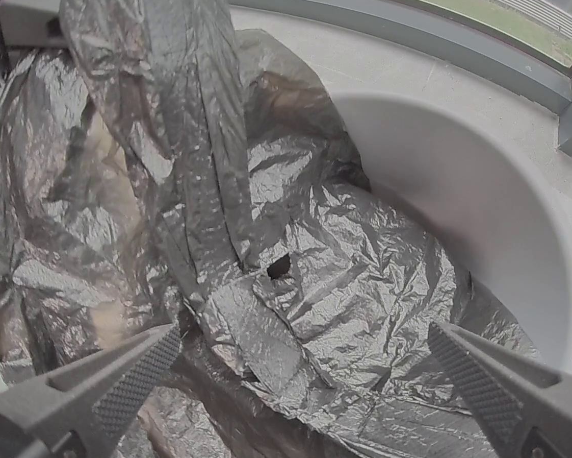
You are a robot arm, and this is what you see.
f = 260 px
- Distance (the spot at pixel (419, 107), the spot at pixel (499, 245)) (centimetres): 9.4
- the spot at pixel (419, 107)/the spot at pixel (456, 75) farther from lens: spot at pixel (456, 75)
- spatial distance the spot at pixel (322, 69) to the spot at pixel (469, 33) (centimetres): 28.6
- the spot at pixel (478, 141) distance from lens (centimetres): 11.3
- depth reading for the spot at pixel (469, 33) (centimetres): 33.5
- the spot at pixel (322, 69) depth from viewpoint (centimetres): 42.3
